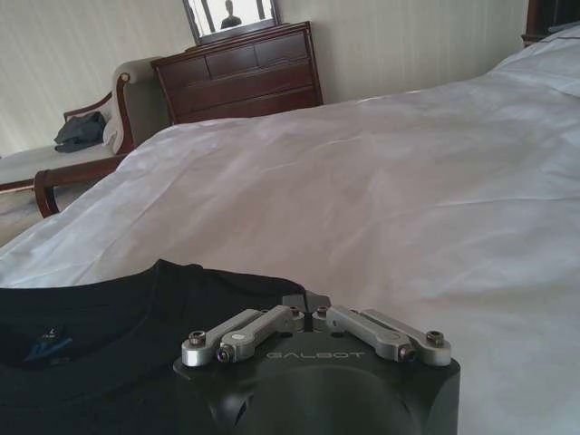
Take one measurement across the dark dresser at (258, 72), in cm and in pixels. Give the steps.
True size ≈ 113.8 cm
Edge pixels: (163, 89), (315, 62)
Size in pixels = √((315 - 163)² + (89 - 62)²) = 154 px
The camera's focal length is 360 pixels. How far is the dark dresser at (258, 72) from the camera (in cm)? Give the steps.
Depth = focal length × true size / size in pixels = 360 × 113.8 / 154 = 266.0 cm
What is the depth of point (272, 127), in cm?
96.0
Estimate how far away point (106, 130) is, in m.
2.793
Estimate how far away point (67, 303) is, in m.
0.360
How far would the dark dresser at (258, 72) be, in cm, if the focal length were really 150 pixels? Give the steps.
Depth = focal length × true size / size in pixels = 150 × 113.8 / 154 = 110.8 cm
